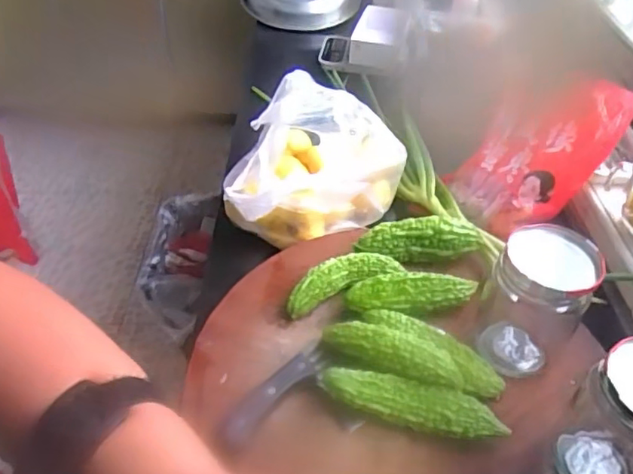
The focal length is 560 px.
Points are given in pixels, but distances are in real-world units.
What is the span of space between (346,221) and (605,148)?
1.175ft

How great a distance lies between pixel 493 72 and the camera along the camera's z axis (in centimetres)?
115.3

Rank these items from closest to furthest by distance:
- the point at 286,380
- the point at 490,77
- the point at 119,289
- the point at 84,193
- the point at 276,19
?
the point at 119,289 < the point at 286,380 < the point at 490,77 < the point at 276,19 < the point at 84,193

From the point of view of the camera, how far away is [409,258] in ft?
2.270

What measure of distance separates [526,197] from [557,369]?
0.843ft

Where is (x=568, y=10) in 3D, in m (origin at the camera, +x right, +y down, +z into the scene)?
(0.520, -0.467, 1.141)

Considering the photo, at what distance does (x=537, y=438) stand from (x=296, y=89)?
568mm

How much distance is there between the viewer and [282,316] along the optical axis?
0.643 meters

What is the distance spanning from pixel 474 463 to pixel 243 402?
22.2 cm

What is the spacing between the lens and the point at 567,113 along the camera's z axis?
74.6 cm

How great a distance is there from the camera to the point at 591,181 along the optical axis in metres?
0.768

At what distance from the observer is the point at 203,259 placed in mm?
1032

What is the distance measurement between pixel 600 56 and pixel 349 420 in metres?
0.969

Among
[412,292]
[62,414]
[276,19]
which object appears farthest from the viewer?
[276,19]

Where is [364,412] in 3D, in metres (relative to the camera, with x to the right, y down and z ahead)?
(0.046, 0.169, 0.547)

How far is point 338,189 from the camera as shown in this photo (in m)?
0.763

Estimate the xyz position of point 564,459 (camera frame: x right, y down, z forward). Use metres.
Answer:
(0.227, 0.204, 0.517)

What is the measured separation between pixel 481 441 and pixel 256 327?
0.258 m

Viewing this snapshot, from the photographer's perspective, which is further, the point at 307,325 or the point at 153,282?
the point at 153,282

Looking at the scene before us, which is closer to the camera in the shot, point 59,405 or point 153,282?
point 59,405

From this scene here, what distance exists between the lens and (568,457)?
516mm

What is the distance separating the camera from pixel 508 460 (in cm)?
52.4

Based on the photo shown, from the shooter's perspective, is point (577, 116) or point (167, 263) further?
point (167, 263)
